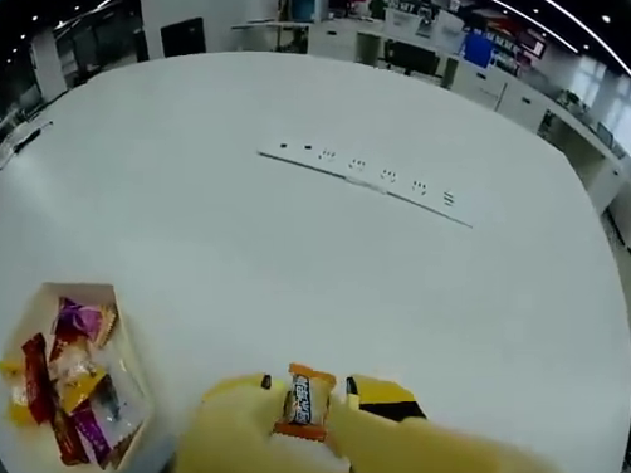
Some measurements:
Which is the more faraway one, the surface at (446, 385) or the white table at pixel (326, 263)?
My answer is the white table at pixel (326, 263).
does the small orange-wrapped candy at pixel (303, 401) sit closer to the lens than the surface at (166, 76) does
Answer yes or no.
Yes.
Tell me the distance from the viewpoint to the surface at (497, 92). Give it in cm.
Around 140.2 cm.
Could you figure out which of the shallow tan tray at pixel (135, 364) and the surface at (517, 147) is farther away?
The surface at (517, 147) is the farther one.
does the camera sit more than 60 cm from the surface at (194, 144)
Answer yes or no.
No.
